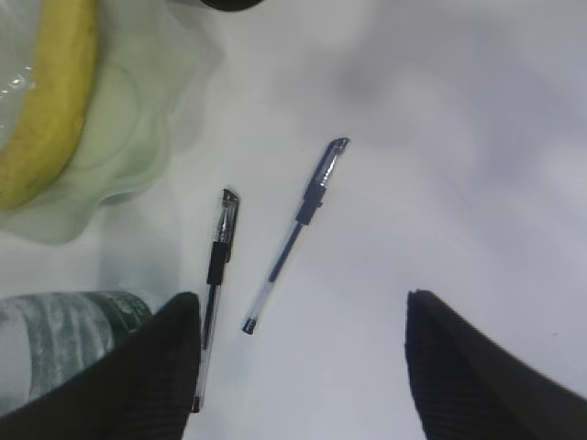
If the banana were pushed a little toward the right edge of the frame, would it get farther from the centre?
no
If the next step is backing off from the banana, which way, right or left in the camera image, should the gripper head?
right
